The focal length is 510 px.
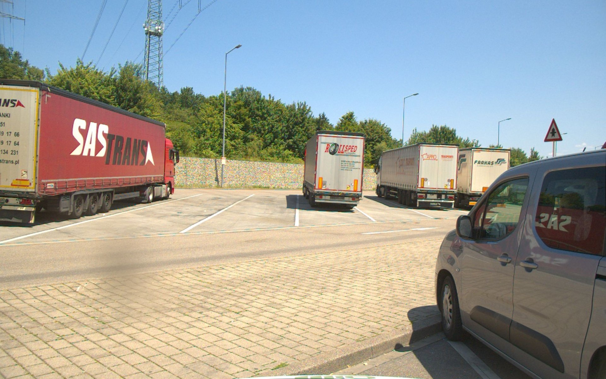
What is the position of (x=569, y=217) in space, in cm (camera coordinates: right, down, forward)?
(171, 19, 334)

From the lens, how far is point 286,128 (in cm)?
5991

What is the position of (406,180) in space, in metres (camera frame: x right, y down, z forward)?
(6.80, -0.37, 35.36)

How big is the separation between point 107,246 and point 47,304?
6.48 m

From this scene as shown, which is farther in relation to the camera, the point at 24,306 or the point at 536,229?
the point at 24,306

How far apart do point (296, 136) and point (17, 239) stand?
4784cm

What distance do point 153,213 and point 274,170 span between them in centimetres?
3318

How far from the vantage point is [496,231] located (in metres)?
4.57

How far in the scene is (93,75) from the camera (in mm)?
44831

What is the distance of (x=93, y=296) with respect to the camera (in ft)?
20.0

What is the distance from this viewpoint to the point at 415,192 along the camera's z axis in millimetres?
33286

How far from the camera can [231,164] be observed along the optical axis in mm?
49690

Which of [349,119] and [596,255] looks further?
[349,119]

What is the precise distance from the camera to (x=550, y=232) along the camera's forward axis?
11.4 feet

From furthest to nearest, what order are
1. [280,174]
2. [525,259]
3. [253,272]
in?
[280,174]
[253,272]
[525,259]

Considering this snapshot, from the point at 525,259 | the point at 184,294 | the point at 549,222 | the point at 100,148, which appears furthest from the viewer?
the point at 100,148

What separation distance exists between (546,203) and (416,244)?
340 inches

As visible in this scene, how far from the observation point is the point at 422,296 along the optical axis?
265 inches

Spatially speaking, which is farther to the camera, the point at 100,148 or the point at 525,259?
the point at 100,148

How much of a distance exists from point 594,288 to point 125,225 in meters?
15.6

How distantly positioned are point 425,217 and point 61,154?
664 inches

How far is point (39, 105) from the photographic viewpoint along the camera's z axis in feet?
47.6

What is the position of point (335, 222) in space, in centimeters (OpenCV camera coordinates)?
(112, 142, 2093)
